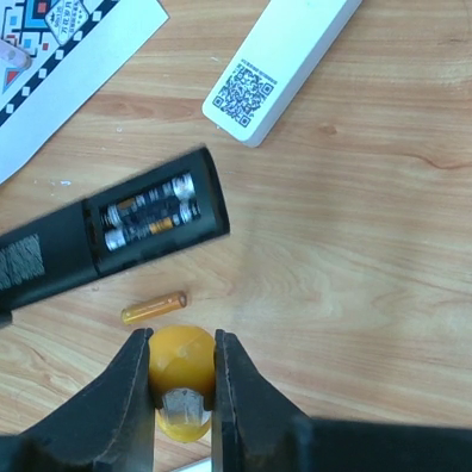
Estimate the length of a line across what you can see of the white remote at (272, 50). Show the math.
Actual size: about 3.8 cm
Opposite edges: (249, 34), (307, 76)
Size in pixels = sqrt((307 - 249)^2 + (76 - 34)^2) = 72 px
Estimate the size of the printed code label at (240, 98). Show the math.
Actual size: about 2.8 cm
Opposite edges: (228, 115), (260, 70)
Size in pixels = sqrt((260 - 228)^2 + (115 - 70)^2) = 55 px
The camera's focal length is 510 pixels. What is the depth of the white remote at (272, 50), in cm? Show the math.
Distance = focal length * actual size / size in pixels = 510 * 3.8 / 72 = 26.9 cm
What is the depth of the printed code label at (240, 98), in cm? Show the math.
Distance = focal length * actual size / size in pixels = 510 * 2.8 / 55 = 26.0 cm
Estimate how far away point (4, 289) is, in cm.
24.5
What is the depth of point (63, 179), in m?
0.351
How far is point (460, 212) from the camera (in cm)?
24.7
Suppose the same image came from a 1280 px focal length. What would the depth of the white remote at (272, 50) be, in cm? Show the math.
Distance = focal length * actual size / size in pixels = 1280 * 3.8 / 72 = 67.6 cm
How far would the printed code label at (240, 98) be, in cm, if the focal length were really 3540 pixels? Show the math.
Distance = focal length * actual size / size in pixels = 3540 * 2.8 / 55 = 180.2 cm
